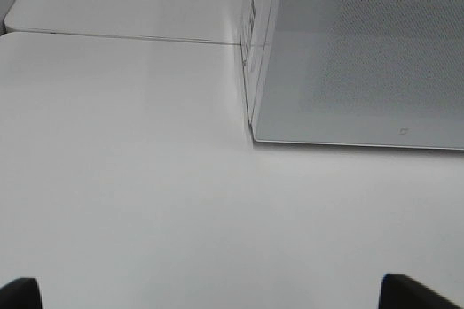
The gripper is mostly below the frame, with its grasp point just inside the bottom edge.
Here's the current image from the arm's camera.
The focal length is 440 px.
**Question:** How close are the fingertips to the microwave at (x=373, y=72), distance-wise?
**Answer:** The microwave at (x=373, y=72) is 386 millimetres away.

